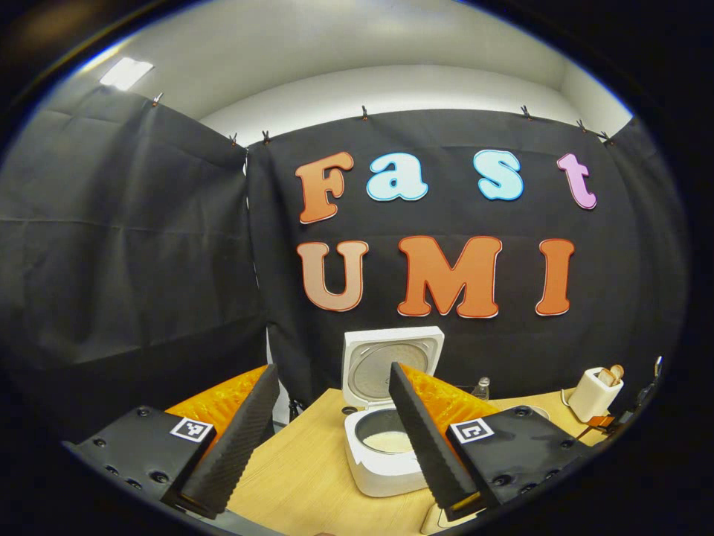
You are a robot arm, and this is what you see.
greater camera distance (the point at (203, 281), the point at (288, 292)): the point at (288, 292)
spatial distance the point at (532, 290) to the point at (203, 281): 122.4 cm
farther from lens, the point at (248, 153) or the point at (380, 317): the point at (248, 153)
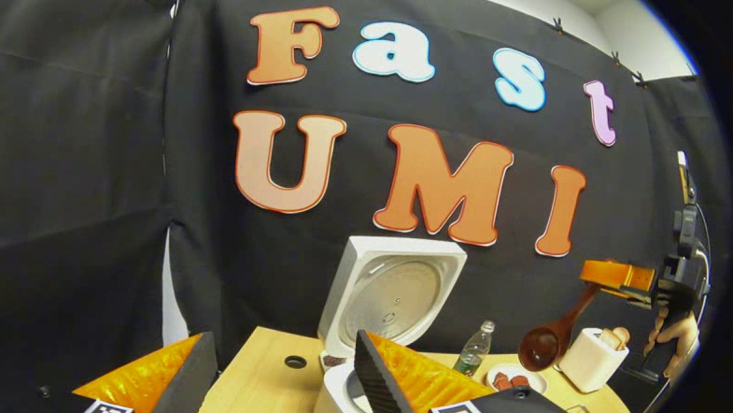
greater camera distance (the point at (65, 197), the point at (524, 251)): the point at (524, 251)
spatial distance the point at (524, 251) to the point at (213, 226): 100.5 cm
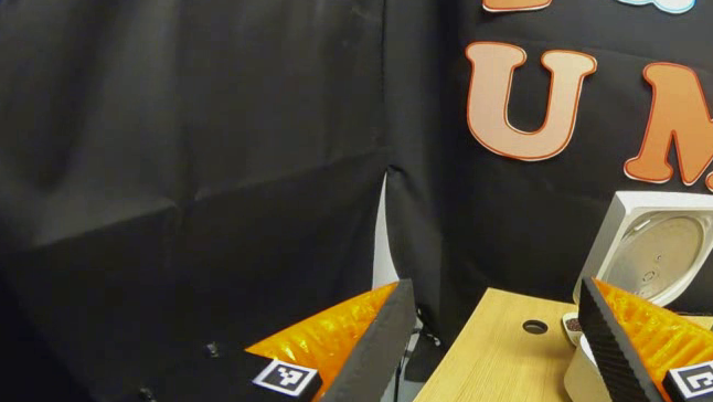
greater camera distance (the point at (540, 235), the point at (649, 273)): the point at (540, 235)
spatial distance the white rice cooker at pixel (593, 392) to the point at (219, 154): 68.9 cm
